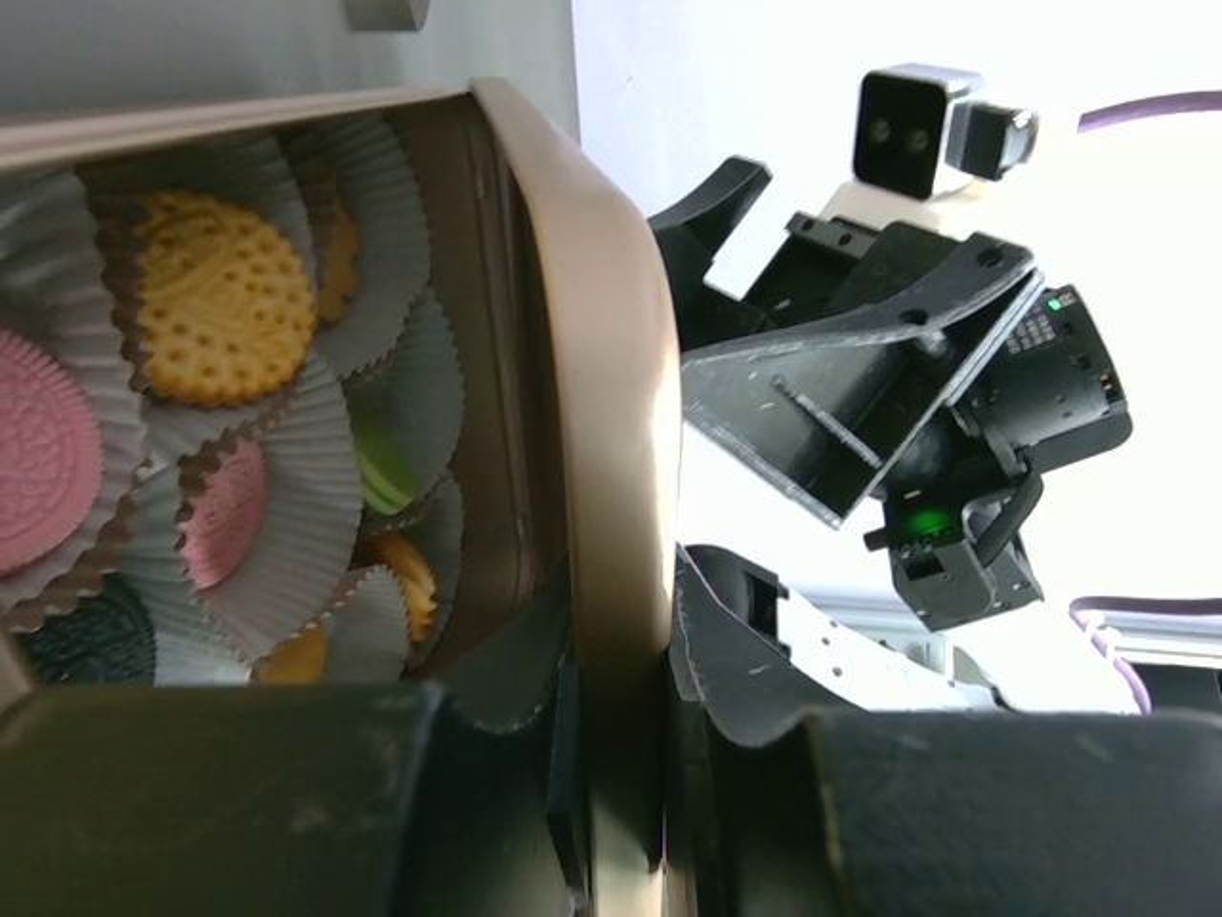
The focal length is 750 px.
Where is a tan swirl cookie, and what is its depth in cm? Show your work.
Location: (226, 319)
Edges: (227, 203), (227, 404)
Apparent span = 404 - 203 = 201 px
Real span ~ 4.7 cm
Distance from the camera = focal length * real span / apparent span = 750 * 4.7 / 201 = 17.5 cm
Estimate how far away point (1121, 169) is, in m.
0.566
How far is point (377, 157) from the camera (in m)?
0.224
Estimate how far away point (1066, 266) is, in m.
0.611
